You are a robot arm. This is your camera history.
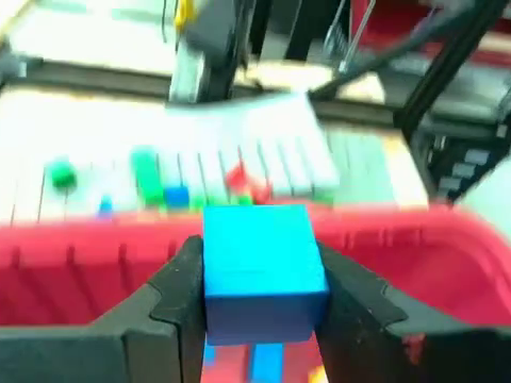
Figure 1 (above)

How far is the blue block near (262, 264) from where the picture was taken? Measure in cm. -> The blue block near (262, 264) sits about 8.9 cm away.
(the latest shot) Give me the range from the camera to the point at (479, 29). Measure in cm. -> That's 53.0 cm.
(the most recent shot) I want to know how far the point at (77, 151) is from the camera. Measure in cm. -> It's roughly 50.0 cm from the lens.
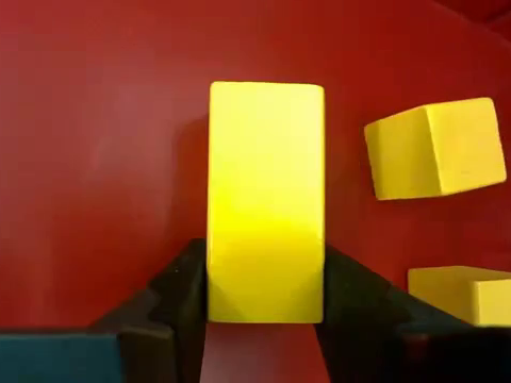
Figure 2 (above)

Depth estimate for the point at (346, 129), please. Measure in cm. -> 13.9 cm, roughly.
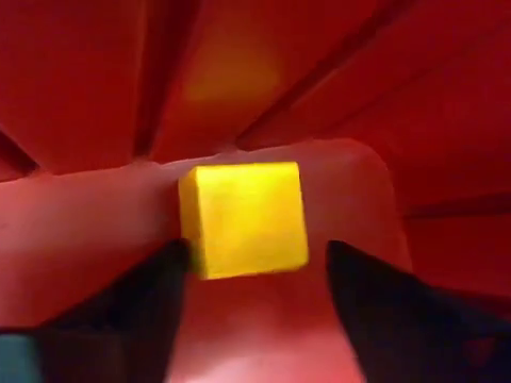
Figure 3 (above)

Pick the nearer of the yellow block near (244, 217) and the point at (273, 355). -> Closer: the yellow block near (244, 217)
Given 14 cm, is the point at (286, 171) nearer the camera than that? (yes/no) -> Yes.
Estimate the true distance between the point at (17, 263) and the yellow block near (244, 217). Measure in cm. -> Around 7.1 cm, point to point.
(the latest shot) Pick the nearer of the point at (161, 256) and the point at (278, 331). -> The point at (161, 256) is in front.
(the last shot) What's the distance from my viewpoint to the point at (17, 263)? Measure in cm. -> Maybe 9.9 cm.
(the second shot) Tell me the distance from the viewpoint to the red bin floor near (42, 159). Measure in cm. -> About 9.9 cm.
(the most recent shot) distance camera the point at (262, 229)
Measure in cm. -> Roughly 10.6 cm from the viewpoint.
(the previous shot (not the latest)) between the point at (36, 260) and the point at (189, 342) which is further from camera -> The farther one is the point at (36, 260).
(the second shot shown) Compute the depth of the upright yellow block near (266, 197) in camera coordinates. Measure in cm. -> 8.9 cm.
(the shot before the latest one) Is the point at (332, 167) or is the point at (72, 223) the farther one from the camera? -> My answer is the point at (332, 167).
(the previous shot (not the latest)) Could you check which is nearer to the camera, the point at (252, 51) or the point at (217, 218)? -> The point at (217, 218) is in front.
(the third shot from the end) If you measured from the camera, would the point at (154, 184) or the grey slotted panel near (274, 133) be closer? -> The point at (154, 184) is nearer.
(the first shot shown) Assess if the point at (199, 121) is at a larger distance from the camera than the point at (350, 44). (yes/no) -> No.
